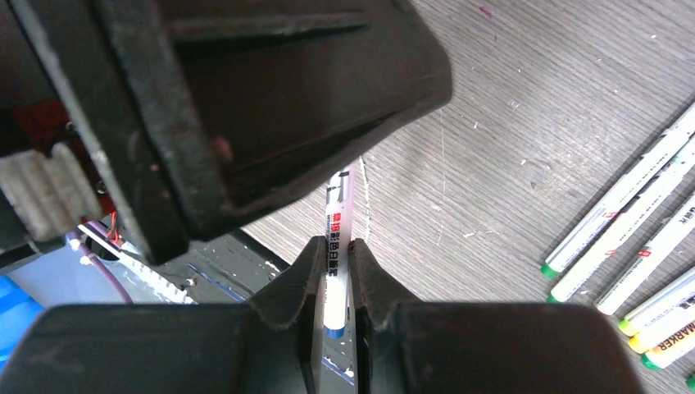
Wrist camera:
Prompt: What's the camera depth reading for the surface at [267, 91]?
Response: around 6.3 cm

Prompt: Estimate the camera's range to the surface at [606, 281].
Response: around 21.5 cm

Prompt: Give me the depth of the surface at [369, 161].
Response: around 23.6 cm

